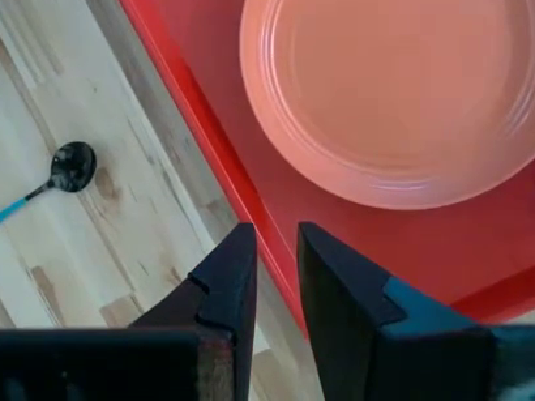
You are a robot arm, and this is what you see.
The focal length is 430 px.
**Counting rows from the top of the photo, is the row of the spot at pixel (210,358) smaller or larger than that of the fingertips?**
larger

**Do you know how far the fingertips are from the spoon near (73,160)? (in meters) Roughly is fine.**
0.30

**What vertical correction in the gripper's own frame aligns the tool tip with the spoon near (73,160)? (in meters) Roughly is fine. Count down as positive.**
0.07

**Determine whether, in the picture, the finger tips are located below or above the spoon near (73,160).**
below

